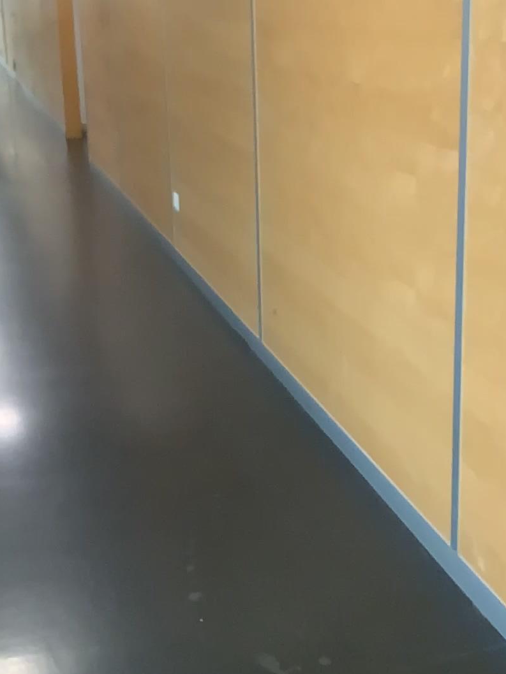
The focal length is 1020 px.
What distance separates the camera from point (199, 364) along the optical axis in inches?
160

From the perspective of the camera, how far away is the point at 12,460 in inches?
130

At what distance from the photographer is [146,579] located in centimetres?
264

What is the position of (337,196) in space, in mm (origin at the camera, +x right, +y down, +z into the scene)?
(255, -420, 3044)

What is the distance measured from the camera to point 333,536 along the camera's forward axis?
9.17 ft

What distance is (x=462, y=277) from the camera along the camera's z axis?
2.34 meters

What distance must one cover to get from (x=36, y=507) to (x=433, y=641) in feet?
4.01

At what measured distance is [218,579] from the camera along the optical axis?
8.61ft

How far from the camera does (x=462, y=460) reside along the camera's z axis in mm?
2469

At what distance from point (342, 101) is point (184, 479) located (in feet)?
4.00

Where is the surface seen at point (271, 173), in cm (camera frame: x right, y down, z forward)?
(6, -59, 366)

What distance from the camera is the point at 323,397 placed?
343 centimetres

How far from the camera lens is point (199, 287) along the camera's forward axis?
5.01m

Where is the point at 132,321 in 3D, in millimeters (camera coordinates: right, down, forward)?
(-528, -72, 4544)
